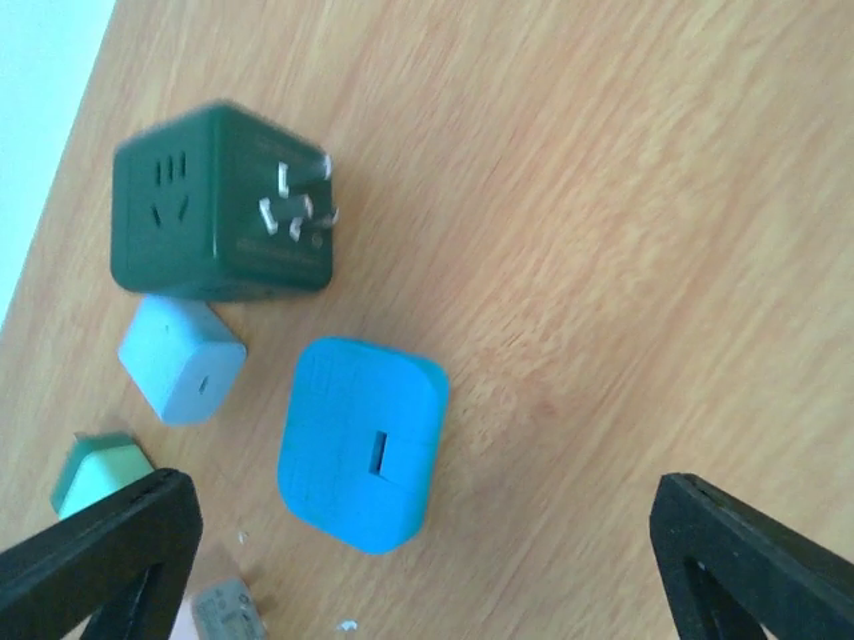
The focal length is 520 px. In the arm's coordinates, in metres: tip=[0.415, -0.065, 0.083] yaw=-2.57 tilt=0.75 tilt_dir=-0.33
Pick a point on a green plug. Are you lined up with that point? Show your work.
Green plug: at (227, 214)
Spot straight below the gripper: (546, 452)
Error right in the image: about -0.080 m
Error up in the image: about 0.070 m
Image right, in the arm's axes = (cos(yaw), sin(yaw)) = (cos(-2.57), sin(-2.57)) = (-0.841, -0.541)
Image up, in the arm's axes = (-sin(yaw), cos(yaw)) = (0.541, -0.841)
Move = error right * image right + error up * image up = -0.080 * (-0.841, -0.541) + 0.070 * (0.541, -0.841) = (0.105, -0.016) m
Goal = tip + move = (0.415, -0.065) + (0.105, -0.016) = (0.520, -0.081) m
Distance to move = sqrt(0.105^2 + (-0.016)^2) = 0.106 m
Lined up (within 0.02 m)? 0.106 >= 0.02, so no
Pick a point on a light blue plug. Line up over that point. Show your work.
Light blue plug: at (366, 412)
Spot straight below the gripper: (546, 452)
Error right in the image: about -0.054 m
Error up in the image: about 0.010 m
Image right, in the arm's axes = (cos(yaw), sin(yaw)) = (cos(-2.57), sin(-2.57)) = (-0.841, -0.541)
Image up, in the arm's axes = (-sin(yaw), cos(yaw)) = (0.541, -0.841)
Move = error right * image right + error up * image up = -0.054 * (-0.841, -0.541) + 0.010 * (0.541, -0.841) = (0.051, 0.021) m
Goal = tip + move = (0.415, -0.065) + (0.051, 0.021) = (0.466, -0.044) m
Distance to move = sqrt(0.051^2 + 0.021^2) = 0.055 m
Lined up to begin with (within 0.02 m)? 0.055 >= 0.02, so no
